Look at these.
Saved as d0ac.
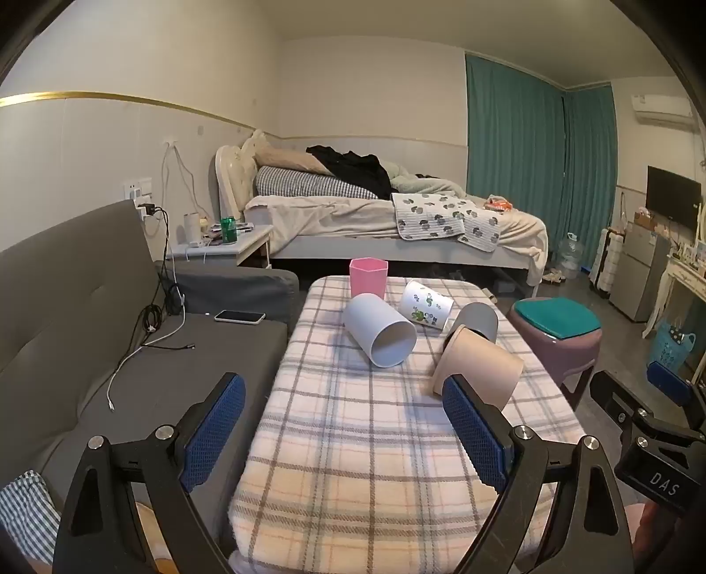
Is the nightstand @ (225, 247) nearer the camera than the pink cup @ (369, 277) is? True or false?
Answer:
False.
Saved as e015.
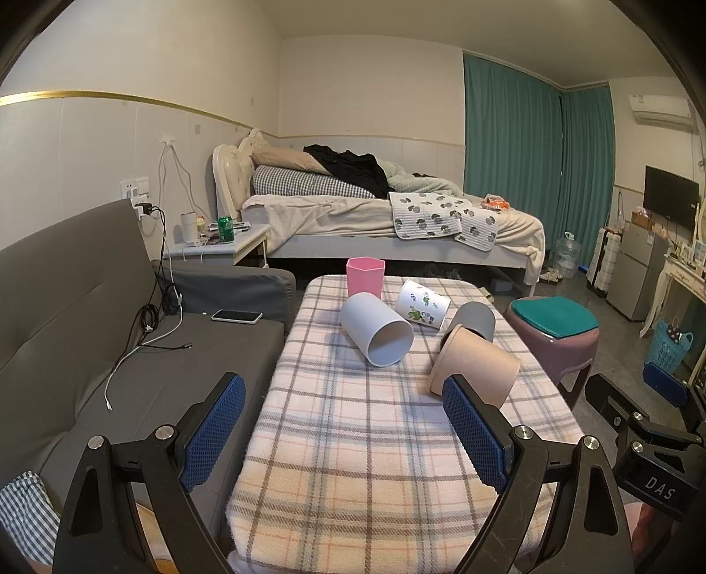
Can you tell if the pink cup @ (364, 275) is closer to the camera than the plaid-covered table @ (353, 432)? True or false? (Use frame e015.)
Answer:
False.
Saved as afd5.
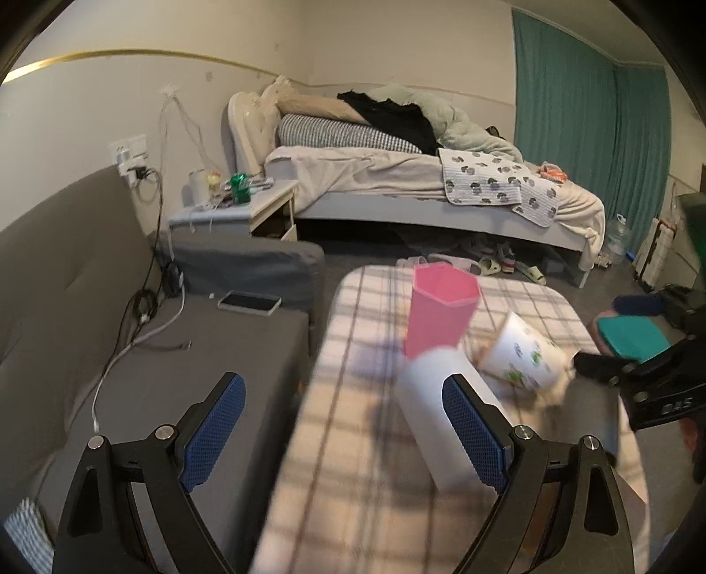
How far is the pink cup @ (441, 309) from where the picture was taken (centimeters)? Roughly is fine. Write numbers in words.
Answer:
Twenty-one centimetres.
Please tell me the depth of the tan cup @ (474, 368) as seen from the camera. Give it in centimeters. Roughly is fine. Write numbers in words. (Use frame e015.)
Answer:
Twenty-five centimetres.
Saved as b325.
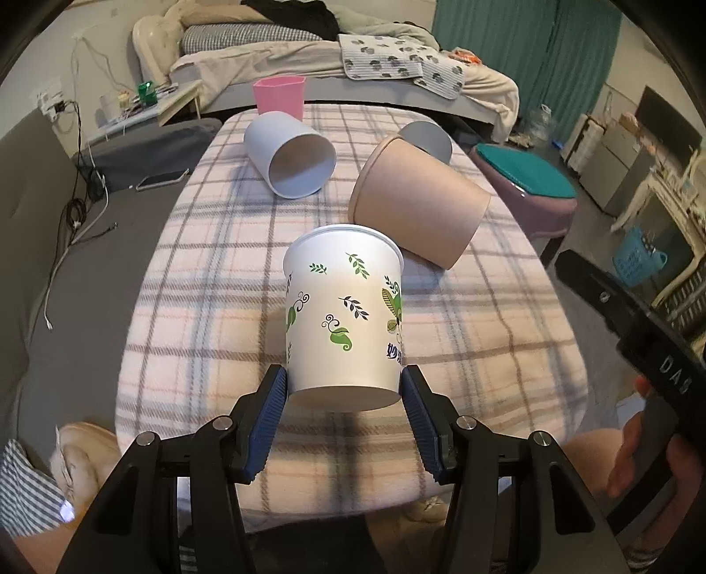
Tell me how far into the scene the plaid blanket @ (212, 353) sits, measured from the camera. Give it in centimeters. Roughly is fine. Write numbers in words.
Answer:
Seventeen centimetres.
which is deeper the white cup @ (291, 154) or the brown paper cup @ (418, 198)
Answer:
The white cup.
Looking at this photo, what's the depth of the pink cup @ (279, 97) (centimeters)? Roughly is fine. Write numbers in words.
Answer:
Twenty-five centimetres.
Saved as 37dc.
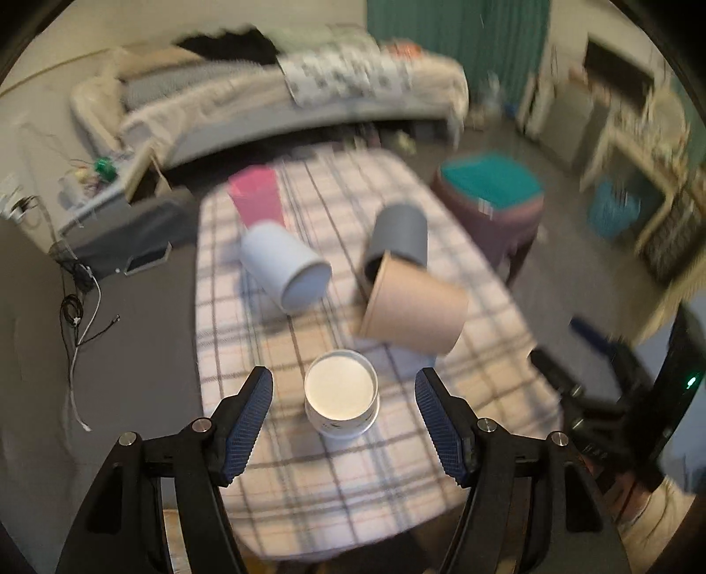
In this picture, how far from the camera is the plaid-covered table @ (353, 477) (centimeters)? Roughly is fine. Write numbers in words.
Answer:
Twenty-one centimetres.
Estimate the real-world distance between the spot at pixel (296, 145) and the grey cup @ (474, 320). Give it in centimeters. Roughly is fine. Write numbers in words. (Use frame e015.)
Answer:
Two hundred eighty-seven centimetres.
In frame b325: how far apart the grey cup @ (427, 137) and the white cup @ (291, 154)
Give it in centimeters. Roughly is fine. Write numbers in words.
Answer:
Fourteen centimetres.
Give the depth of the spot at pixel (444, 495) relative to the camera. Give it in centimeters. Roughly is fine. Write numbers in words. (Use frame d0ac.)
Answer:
Eighteen centimetres.
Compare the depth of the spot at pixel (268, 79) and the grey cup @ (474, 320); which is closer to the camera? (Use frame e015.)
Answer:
The grey cup @ (474, 320).
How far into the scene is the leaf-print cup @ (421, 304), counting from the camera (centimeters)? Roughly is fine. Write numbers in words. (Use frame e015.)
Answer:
Forty-two centimetres.
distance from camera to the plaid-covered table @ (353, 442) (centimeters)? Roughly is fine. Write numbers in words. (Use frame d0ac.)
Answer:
Twenty-five centimetres.
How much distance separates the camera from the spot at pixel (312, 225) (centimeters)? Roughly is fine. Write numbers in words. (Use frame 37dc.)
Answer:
Thirty-nine centimetres.
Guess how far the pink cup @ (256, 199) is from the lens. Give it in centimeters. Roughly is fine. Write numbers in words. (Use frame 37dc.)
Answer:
Thirty centimetres.
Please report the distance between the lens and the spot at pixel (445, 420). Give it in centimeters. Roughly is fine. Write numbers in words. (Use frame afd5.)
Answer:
Sixteen centimetres.
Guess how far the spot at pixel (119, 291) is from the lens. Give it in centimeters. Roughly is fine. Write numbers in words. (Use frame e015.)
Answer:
Sixty-one centimetres.
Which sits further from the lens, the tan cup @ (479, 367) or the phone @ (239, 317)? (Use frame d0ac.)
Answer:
The phone.
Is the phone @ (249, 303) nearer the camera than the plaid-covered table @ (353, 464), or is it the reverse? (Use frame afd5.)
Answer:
The plaid-covered table.
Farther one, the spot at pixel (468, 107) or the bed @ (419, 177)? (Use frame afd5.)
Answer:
The spot at pixel (468, 107).
